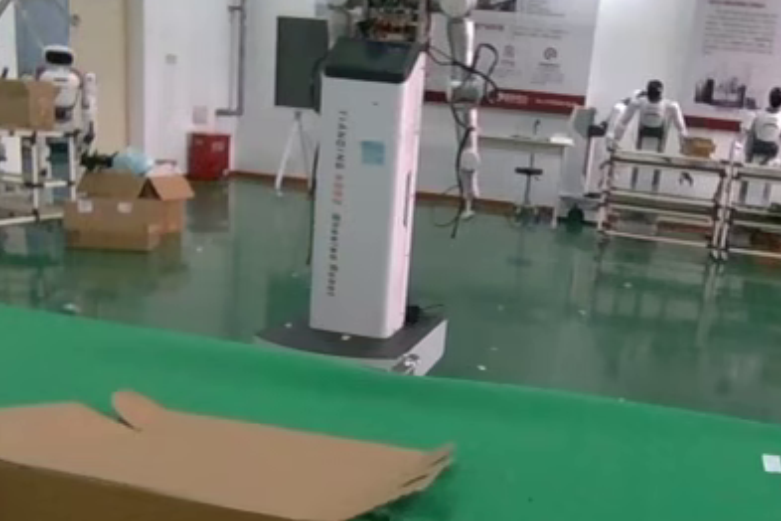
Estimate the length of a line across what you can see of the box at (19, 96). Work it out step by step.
True span ≈ 29.3 cm
Opposite edges: (18, 129), (21, 79)
Apparent span = √((21 − 18)² + (129 − 79)²) = 50 px
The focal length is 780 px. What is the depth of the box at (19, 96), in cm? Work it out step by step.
Depth = focal length × true span / apparent span = 780 × 29.3 / 50 = 457.1 cm
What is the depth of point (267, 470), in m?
0.575
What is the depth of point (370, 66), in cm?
242.7
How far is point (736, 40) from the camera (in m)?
6.304
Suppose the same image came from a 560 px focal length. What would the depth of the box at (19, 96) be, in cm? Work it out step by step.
Depth = focal length × true span / apparent span = 560 × 29.3 / 50 = 328.2 cm
